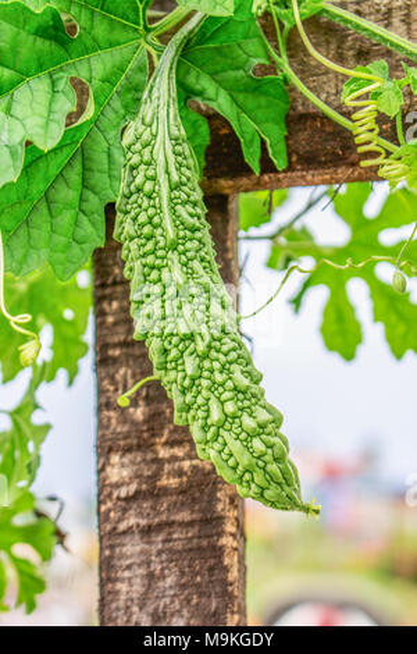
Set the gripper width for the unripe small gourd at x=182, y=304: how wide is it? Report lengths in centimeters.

My estimate is 3.4 centimeters.

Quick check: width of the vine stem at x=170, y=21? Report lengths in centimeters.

Around 0.6 centimeters across.

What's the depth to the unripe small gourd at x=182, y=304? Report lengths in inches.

It's about 19.7 inches away.

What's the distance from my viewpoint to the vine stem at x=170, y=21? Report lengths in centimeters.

55.9 centimeters from the camera.

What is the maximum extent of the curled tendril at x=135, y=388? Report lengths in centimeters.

Best guess, 1.9 centimeters.

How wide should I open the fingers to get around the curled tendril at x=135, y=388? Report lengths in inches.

It's about 0.1 inches across.

